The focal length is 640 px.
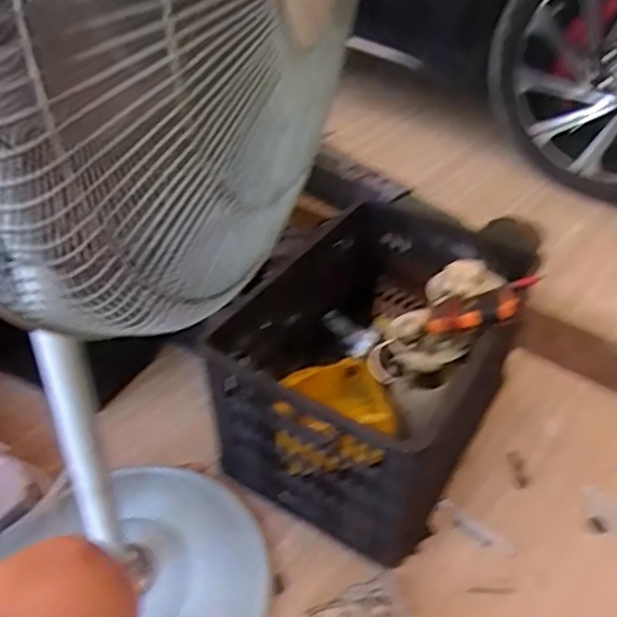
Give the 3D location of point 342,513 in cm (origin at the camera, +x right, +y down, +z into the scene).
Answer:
(4.5, 27.4, 85.3)

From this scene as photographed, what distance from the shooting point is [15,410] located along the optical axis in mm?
1075

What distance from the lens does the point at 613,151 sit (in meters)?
1.567

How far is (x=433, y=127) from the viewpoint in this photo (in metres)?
1.929

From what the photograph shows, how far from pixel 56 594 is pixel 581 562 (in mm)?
775

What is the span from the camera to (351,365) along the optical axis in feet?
3.569

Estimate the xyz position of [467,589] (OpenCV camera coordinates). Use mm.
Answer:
(211, 373, 851)

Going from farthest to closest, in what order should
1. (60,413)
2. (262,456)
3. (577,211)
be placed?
(577,211), (60,413), (262,456)

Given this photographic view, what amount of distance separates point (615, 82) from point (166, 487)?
134.7cm

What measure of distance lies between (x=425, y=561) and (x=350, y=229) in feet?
1.855

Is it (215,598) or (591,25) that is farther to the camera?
(591,25)

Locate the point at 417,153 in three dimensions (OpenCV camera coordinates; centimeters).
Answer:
(31.3, -44.2, 182.9)

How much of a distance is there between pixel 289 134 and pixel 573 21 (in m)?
1.389

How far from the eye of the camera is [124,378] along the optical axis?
1.158m

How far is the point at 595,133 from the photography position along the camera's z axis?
1.563m

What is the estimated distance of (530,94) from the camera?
5.367ft

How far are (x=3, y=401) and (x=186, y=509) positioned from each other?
42.2 cm

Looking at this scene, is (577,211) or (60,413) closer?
(60,413)

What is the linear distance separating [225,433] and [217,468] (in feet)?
0.344

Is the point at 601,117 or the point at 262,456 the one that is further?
the point at 601,117

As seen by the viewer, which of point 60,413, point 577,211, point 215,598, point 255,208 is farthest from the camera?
point 577,211

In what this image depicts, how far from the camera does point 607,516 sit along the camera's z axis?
0.943 m

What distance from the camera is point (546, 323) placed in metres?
1.306
